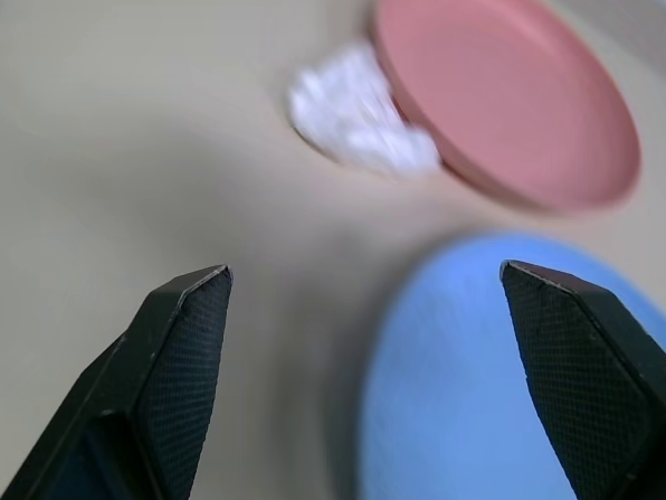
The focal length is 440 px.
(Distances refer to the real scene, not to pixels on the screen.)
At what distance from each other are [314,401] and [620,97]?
307mm

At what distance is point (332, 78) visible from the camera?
22.3 cm

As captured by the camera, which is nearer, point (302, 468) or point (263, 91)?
point (302, 468)

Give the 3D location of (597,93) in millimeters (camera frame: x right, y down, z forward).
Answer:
(189, -112, 320)

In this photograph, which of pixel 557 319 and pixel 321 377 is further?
pixel 321 377

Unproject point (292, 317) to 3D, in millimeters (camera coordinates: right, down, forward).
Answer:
(-15, 24, 161)

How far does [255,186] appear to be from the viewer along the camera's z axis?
0.616 feet

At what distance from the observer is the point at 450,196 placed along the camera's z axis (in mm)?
237

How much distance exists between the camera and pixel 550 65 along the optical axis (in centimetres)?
33.3

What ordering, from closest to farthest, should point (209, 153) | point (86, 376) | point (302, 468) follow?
1. point (86, 376)
2. point (302, 468)
3. point (209, 153)

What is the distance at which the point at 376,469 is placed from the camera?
0.144 metres

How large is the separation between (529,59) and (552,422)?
0.325 meters

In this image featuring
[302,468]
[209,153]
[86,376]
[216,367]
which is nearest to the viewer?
[86,376]

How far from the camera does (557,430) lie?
0.080 meters

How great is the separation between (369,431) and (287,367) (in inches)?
1.37

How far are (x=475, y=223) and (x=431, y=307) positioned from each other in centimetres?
8.2

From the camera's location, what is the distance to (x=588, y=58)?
32.4 centimetres

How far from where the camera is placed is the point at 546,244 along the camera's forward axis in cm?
21.0

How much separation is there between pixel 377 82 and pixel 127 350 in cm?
20.4

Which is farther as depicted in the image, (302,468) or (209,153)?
(209,153)

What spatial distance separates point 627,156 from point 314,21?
0.706 feet

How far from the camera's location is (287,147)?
8.14 inches

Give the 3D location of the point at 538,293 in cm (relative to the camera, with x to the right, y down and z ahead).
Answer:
(4.0, 0.9, 8.7)
